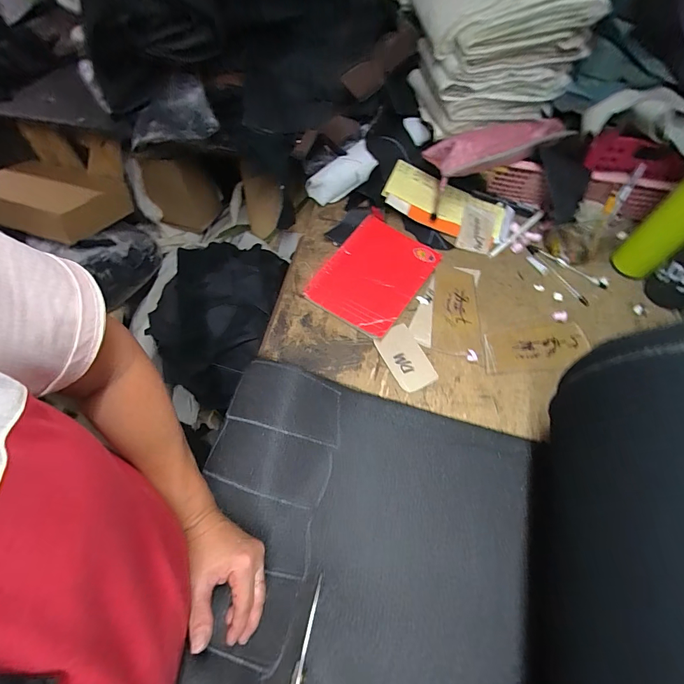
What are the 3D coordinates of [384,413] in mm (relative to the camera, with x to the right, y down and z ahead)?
(56, 94, 480)

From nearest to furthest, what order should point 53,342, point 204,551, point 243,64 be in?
point 53,342 → point 204,551 → point 243,64

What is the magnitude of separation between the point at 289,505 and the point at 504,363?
1.141 feet

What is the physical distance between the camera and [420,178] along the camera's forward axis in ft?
2.155

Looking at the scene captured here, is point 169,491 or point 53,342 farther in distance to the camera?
point 169,491

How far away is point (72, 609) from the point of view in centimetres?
19.2

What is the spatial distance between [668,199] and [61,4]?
1469 millimetres

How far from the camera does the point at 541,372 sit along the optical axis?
516 millimetres

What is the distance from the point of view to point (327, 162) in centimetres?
67.0

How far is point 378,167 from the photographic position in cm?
65.3

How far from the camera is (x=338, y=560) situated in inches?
15.88

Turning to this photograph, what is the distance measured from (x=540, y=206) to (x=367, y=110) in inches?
14.00

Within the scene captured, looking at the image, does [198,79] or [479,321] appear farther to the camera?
[198,79]

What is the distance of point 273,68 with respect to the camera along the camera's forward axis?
659 millimetres

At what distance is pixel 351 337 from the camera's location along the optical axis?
54.0 centimetres

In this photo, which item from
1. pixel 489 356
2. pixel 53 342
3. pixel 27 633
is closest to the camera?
pixel 27 633

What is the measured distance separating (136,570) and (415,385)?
1.196 feet

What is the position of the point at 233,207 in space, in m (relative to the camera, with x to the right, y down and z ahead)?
(-0.350, -0.432, 1.174)

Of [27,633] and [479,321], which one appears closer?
[27,633]

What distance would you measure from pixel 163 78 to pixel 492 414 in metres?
0.841

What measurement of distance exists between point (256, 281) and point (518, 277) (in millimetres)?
495

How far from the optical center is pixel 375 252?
1.972ft

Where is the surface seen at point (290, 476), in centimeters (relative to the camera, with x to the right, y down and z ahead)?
(-6.1, 16.1, 43.5)
